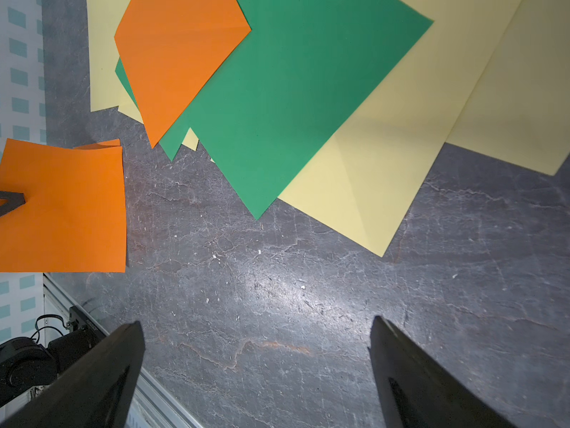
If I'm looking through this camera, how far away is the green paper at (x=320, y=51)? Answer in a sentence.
The green paper at (x=320, y=51) is at a depth of 19.7 cm.
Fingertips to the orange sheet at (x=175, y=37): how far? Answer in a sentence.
The orange sheet at (x=175, y=37) lies roughly 32.8 cm from the fingertips.
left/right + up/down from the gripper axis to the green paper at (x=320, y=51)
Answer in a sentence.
The in-plane displacement from the gripper axis to the green paper at (x=320, y=51) amounts to 5.4 cm to the right and 10.7 cm up.
